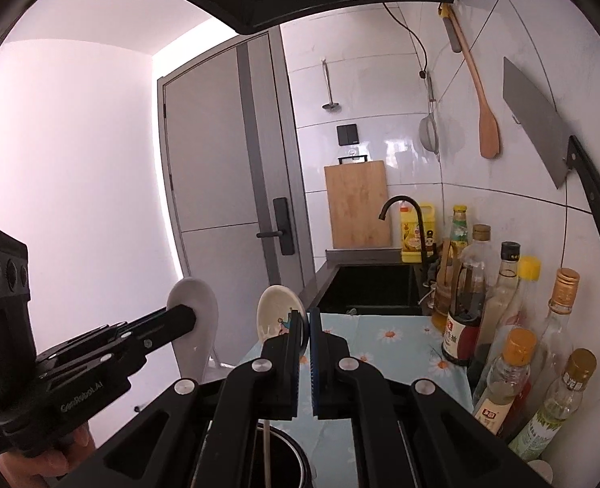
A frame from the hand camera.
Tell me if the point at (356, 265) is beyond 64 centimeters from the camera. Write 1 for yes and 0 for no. 1
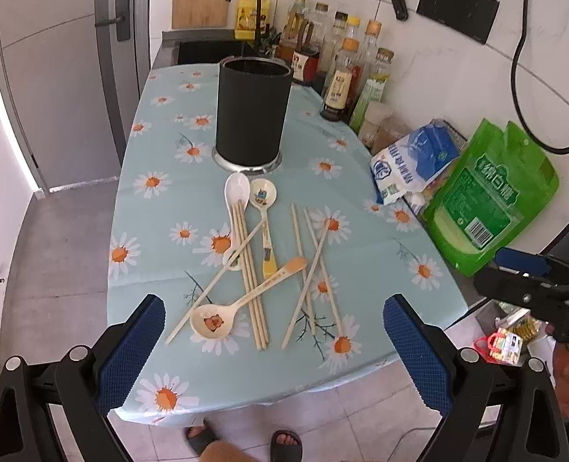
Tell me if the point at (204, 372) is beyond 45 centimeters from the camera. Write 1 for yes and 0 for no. 0
